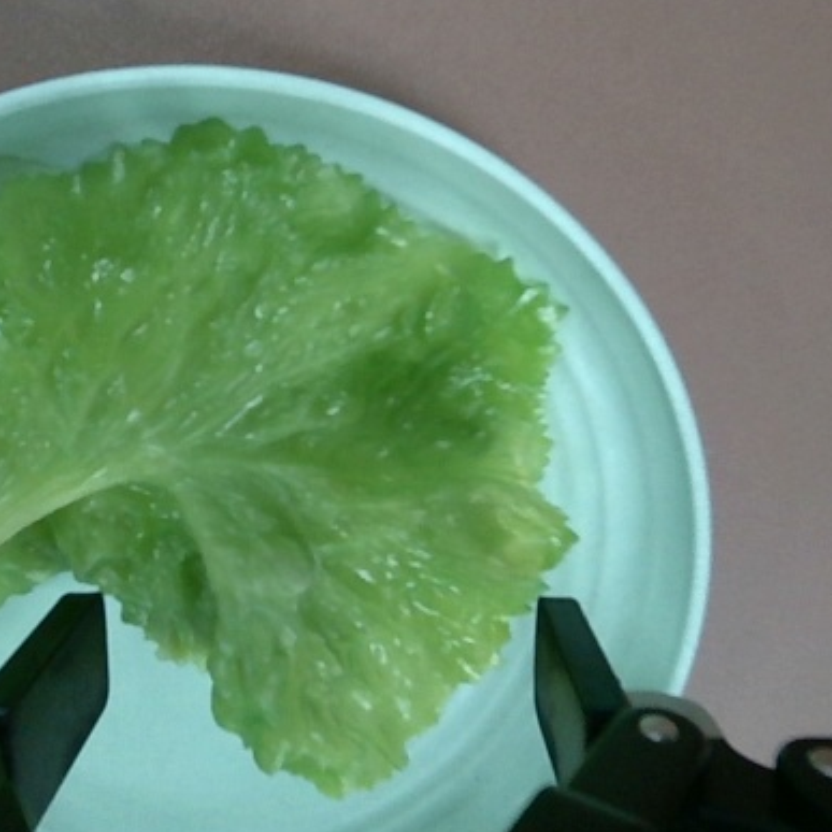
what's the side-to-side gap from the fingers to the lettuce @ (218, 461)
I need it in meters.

0.018m left

